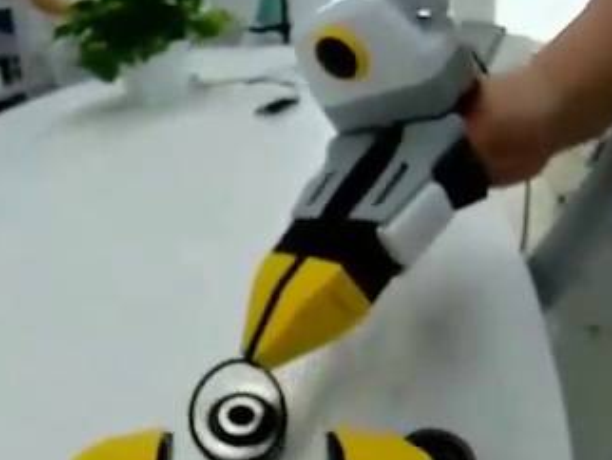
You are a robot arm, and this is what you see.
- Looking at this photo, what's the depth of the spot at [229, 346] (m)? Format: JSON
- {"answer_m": 0.222}
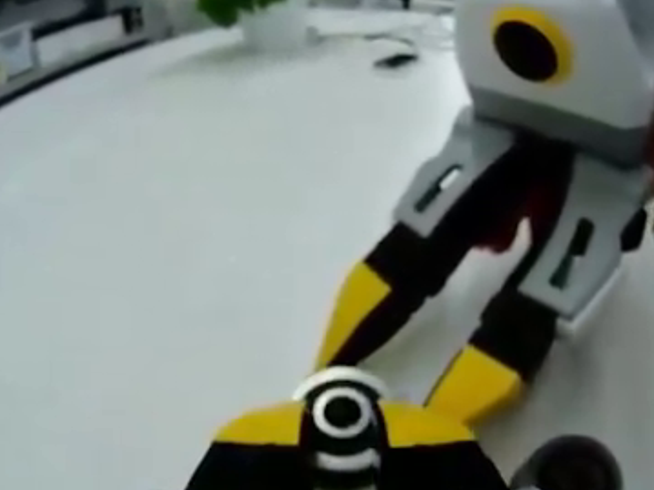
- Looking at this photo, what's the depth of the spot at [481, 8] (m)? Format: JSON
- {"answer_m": 0.097}
